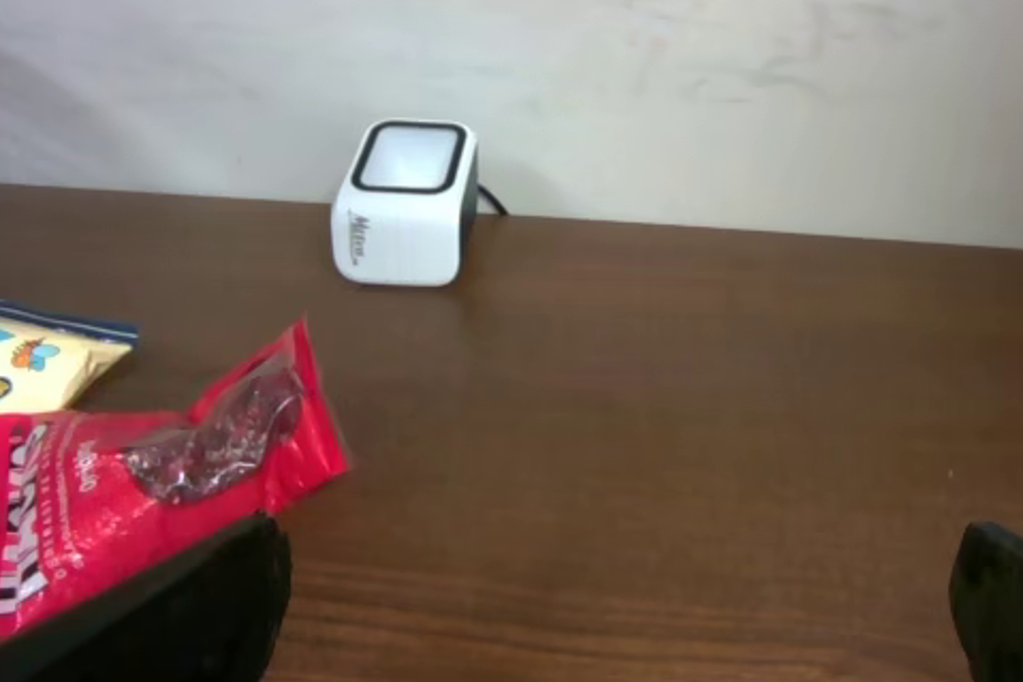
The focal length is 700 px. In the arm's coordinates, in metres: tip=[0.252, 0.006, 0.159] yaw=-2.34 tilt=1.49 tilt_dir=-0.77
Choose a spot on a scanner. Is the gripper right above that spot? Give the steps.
Scanner: at (404, 204)
Spot straight below the gripper: below the picture
Gap right in the picture ≈ -0.145 m
Gap up in the picture ≈ 0.383 m
Picture right, in the arm's axes = (cos(yaw), sin(yaw)) = (cos(-2.34), sin(-2.34)) = (-0.696, -0.718)
Picture up, in the arm's axes = (-sin(yaw), cos(yaw)) = (0.718, -0.696)
Move = gap right * picture right + gap up * picture up = -0.145 * (-0.696, -0.718) + 0.383 * (0.718, -0.696) = (0.376, -0.162) m
New position = tip + move = (0.252, 0.006) + (0.376, -0.162) = (0.628, -0.156) m
Length of the move = sqrt(0.376^2 + (-0.162)^2) = 0.409 m
Lined up (within 0.02 m)? 0.409 >= 0.02, so no
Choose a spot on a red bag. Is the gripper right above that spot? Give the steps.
Red bag: at (133, 484)
Spot straight below the gripper: below the picture
Gap right in the picture ≈ -0.189 m
Gap up in the picture ≈ 0.137 m
Picture right, in the arm's axes = (cos(yaw), sin(yaw)) = (cos(-2.34), sin(-2.34)) = (-0.696, -0.718)
Picture up, in the arm's axes = (-sin(yaw), cos(yaw)) = (0.718, -0.696)
Move = gap right * picture right + gap up * picture up = -0.189 * (-0.696, -0.718) + 0.137 * (0.718, -0.696) = (0.230, 0.040) m
New position = tip + move = (0.252, 0.006) + (0.230, 0.040) = (0.482, 0.046) m
Length of the move = sqrt(0.230^2 + 0.040^2) = 0.233 m
Lined up (within 0.02 m)? 0.233 >= 0.02, so no
